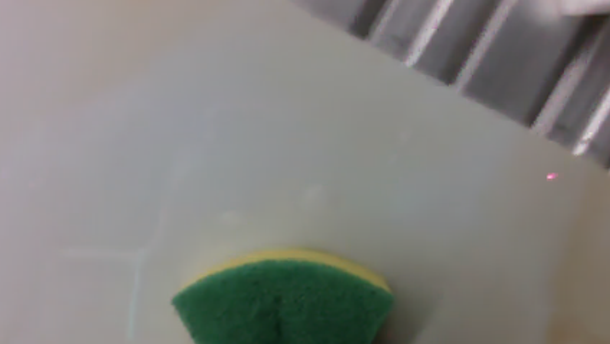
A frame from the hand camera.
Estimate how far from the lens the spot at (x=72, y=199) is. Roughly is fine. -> Roughly 25 centimetres.
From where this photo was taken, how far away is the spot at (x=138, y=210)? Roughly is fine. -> Roughly 25 centimetres.
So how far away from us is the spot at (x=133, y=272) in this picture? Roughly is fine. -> Roughly 25 centimetres.
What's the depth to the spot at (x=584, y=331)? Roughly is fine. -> Roughly 28 centimetres.
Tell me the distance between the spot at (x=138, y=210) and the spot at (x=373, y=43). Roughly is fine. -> Roughly 11 centimetres.
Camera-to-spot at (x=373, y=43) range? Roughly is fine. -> Roughly 26 centimetres.
